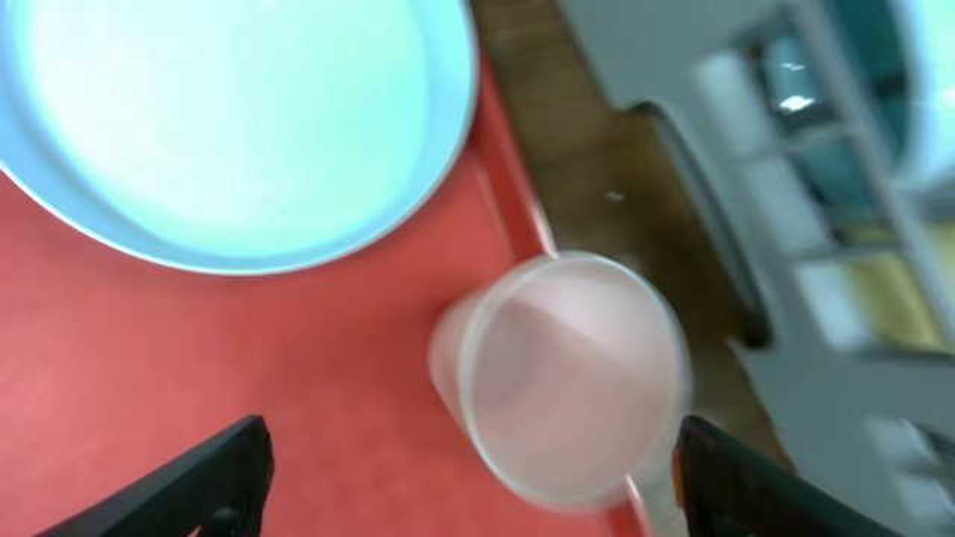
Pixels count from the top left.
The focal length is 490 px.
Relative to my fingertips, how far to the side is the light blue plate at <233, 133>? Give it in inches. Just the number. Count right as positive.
-3.9
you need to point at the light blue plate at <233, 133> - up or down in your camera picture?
up
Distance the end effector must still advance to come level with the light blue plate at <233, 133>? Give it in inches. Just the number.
5.2
